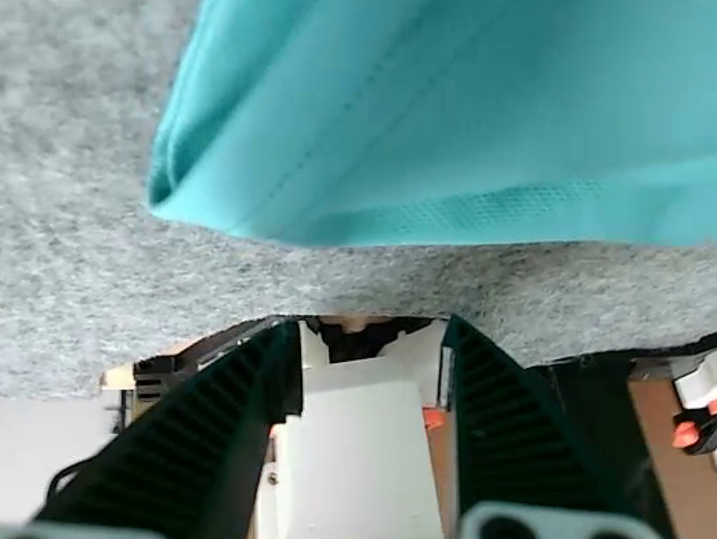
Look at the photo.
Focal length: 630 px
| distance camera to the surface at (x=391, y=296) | 0.19 meters |
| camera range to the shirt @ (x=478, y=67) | 0.11 meters |
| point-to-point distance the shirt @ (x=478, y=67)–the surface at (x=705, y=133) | 0.05 meters |
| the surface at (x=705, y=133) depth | 0.13 meters |
